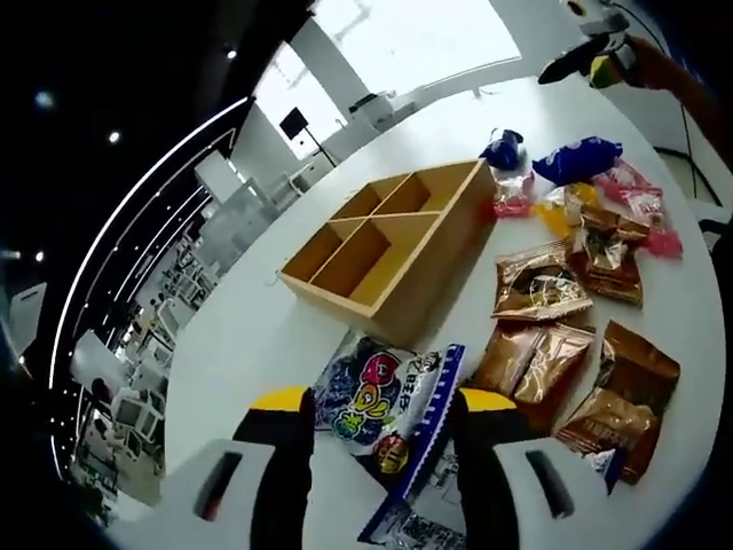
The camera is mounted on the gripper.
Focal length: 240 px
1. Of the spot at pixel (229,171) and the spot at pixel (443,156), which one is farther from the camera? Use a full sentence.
Measured from the camera, the farther of the spot at pixel (443,156) and the spot at pixel (229,171) is the spot at pixel (229,171).
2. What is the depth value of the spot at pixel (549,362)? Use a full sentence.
The camera is separated from the spot at pixel (549,362) by 95 millimetres.
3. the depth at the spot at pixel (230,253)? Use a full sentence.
The estimated depth of the spot at pixel (230,253) from the camera is 1083 millimetres.
